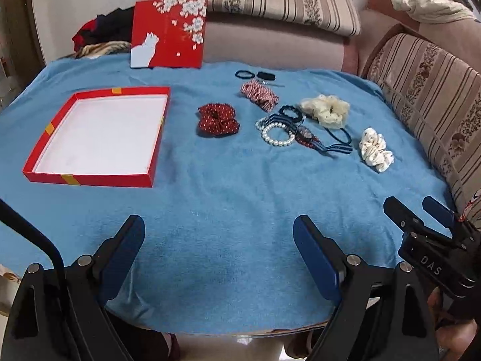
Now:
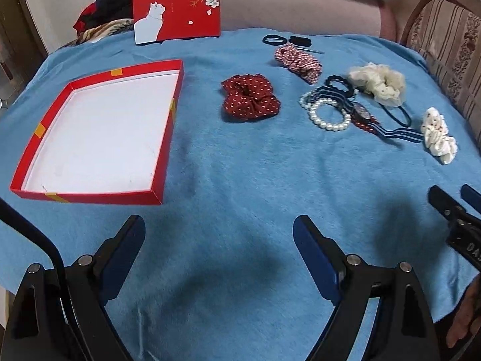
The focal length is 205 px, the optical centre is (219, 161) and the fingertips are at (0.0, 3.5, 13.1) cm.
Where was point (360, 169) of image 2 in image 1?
[297, 173]
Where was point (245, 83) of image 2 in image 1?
[215, 109]
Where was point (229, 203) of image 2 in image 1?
[199, 188]
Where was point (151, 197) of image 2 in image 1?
[146, 181]
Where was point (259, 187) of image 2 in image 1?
[220, 179]
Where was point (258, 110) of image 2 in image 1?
[222, 129]
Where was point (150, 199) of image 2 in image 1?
[144, 182]
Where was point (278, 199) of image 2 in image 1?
[233, 187]
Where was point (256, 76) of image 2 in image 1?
[224, 105]
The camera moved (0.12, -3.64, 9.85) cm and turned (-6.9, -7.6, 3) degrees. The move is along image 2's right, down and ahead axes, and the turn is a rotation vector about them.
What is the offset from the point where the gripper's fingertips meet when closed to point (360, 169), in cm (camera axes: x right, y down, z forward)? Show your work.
Same point in image 1: (297, 173)
Lens distortion: too large to triangulate
Estimated depth ≈ 20.3 cm
Right of the camera ≈ 16.8 cm
Down from the camera ≈ 1.1 cm
Offset = (right, down, depth) − fingertips = (16.8, 1.1, 20.3) − (0.0, 3.5, 13.1) = (16.8, -2.4, 7.2) cm
Is that point where the fingertips would close? no
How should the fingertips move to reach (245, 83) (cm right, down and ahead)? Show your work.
Same point in image 1: (215, 109)
Lens distortion: small
Corrected for the turn = (215, 109) rotated by (6.9, 7.6, -3) degrees = (239, 81)
Disparity in x = 239 − 245 = -6 px, too small to triangulate
Estimated depth ≈ 25.2 cm
Right of the camera ≈ 3.4 cm
Down from the camera ≈ -10.1 cm
Offset = (right, down, depth) − fingertips = (3.4, -10.1, 25.2) − (0.0, 3.5, 13.1) = (3.4, -13.6, 12.1) cm
Is that point where the fingertips would close? no
